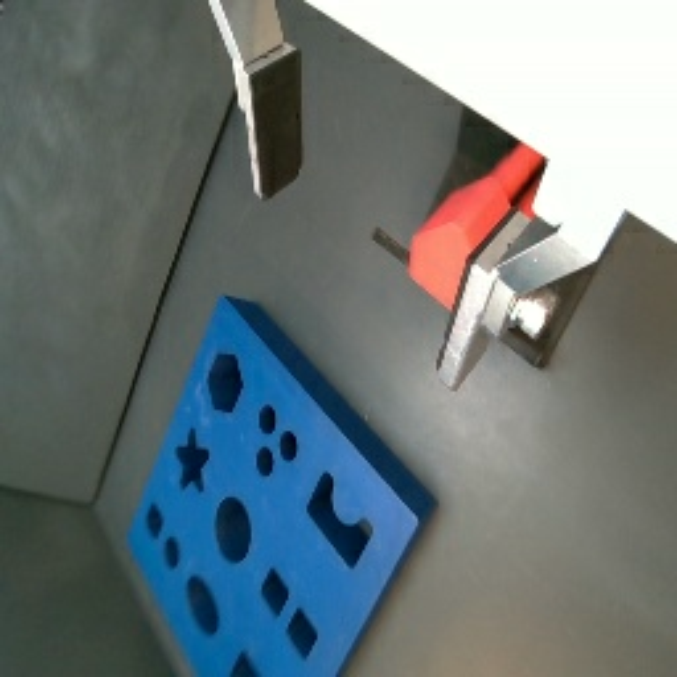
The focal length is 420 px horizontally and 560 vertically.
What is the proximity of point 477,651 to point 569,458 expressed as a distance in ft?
0.416

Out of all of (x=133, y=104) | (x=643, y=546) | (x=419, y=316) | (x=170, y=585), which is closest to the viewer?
(x=643, y=546)

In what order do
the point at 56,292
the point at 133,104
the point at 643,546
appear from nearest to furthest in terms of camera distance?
the point at 643,546 → the point at 133,104 → the point at 56,292

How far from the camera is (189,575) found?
0.385 meters

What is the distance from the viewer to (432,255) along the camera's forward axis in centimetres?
24.7

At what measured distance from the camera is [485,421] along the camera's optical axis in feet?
1.016

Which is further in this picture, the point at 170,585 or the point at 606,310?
the point at 170,585

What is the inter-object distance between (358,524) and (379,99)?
27.9cm

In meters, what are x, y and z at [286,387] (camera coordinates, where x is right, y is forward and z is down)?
(-0.036, 0.340, 0.028)

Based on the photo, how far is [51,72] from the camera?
402 mm

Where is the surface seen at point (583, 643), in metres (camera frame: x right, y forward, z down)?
(0.167, 0.272, 0.151)

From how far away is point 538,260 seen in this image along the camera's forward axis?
96mm

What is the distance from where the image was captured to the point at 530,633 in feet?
0.941

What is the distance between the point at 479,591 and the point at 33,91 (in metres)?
0.526

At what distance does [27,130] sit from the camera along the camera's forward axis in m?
0.410

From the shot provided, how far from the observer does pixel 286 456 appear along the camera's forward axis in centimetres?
34.4

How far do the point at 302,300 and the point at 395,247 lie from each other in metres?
0.136

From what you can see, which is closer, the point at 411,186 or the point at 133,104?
the point at 411,186

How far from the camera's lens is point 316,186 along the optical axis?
39.5cm

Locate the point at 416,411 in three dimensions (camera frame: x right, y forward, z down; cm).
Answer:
(7.0, 33.6, 4.3)

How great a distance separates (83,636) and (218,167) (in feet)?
1.345

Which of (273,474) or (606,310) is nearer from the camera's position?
(606,310)

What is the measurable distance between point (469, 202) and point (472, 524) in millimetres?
182
